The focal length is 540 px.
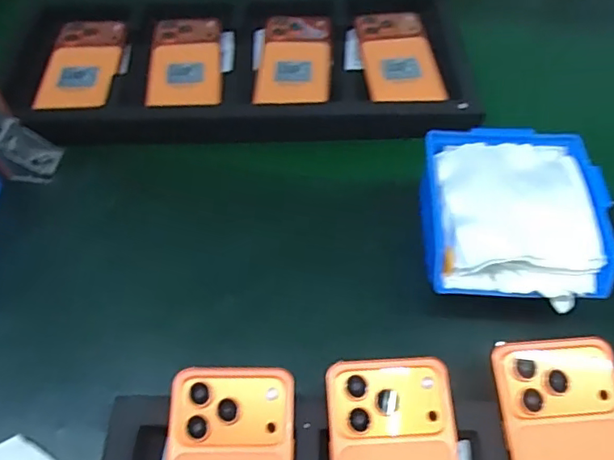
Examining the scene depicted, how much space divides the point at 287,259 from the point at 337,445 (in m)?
0.161

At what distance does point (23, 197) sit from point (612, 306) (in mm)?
502

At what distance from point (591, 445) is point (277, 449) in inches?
7.59

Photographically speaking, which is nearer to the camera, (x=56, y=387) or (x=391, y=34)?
(x=56, y=387)

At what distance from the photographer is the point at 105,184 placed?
0.478m

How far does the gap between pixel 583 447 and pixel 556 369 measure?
48mm

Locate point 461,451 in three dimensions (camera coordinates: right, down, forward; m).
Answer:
(0.101, 0.145, 0.347)

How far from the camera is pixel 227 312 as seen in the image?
0.417 meters

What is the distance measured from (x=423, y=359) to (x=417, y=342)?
0.145 ft

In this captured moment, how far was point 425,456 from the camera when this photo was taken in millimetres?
326

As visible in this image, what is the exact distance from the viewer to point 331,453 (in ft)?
1.072

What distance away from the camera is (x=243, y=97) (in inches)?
21.67

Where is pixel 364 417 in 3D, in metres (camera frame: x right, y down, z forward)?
(0.036, 0.118, 0.333)

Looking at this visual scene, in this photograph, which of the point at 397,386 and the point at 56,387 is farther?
the point at 56,387

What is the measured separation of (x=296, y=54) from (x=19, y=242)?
331mm

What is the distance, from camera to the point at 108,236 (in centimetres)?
44.1

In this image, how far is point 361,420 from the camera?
13.06 inches

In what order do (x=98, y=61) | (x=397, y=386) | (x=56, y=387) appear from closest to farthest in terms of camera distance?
(x=397, y=386), (x=56, y=387), (x=98, y=61)

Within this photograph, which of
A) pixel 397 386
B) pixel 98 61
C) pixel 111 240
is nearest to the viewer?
pixel 397 386

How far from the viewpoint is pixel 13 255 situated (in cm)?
43.5

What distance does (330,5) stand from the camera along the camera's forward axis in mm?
611

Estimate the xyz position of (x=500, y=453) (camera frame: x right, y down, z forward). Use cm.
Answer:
(12.0, 13.9, 32.8)

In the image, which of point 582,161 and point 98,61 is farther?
point 98,61
